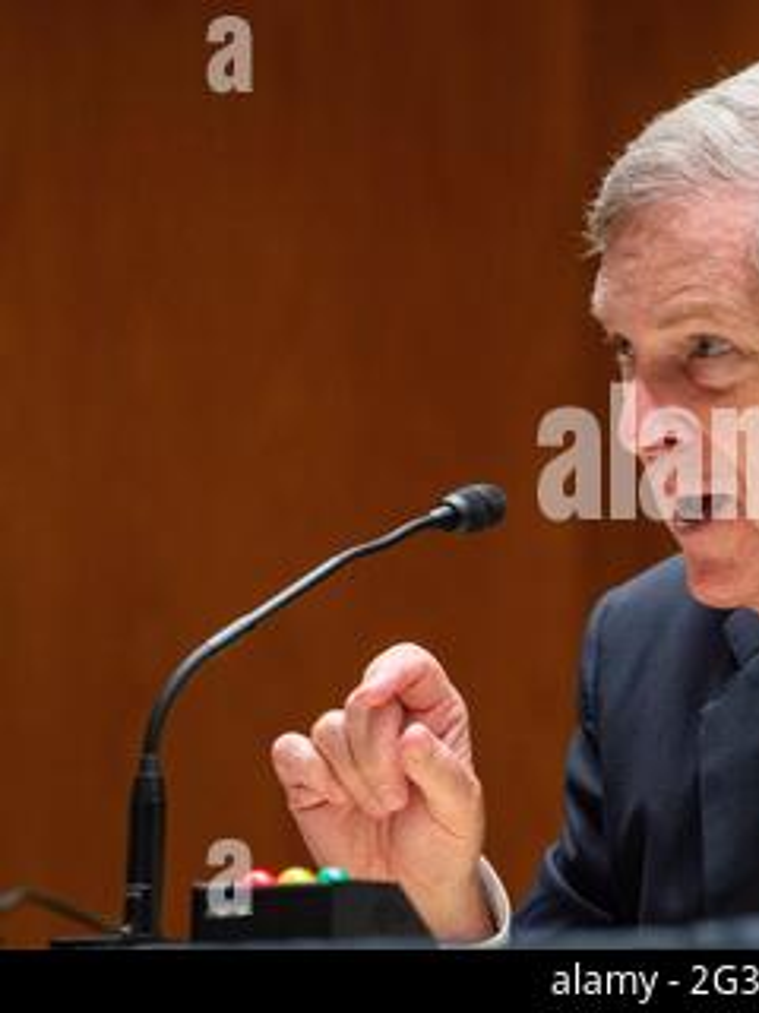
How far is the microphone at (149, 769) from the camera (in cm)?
427.8
